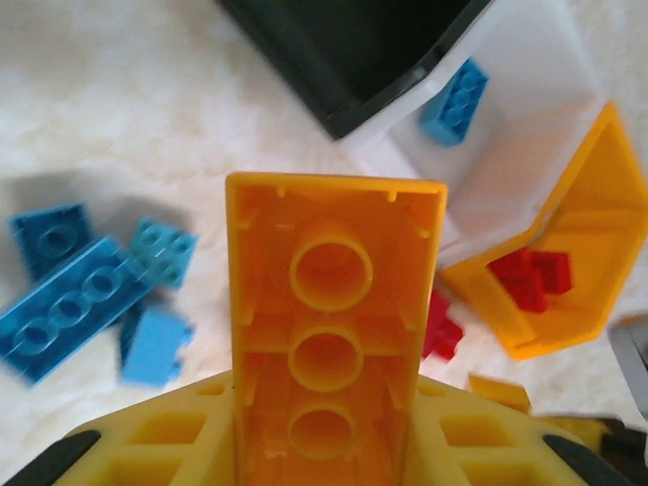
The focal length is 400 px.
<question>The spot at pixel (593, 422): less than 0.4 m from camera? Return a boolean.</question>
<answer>true</answer>
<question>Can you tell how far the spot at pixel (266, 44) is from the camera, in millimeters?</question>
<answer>219 mm</answer>
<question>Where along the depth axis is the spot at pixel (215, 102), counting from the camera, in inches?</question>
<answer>9.5 in</answer>
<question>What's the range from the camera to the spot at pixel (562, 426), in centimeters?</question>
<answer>21.9 cm</answer>
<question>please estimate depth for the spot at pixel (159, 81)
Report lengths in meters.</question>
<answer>0.226 m</answer>
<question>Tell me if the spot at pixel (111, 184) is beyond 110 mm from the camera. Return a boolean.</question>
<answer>true</answer>
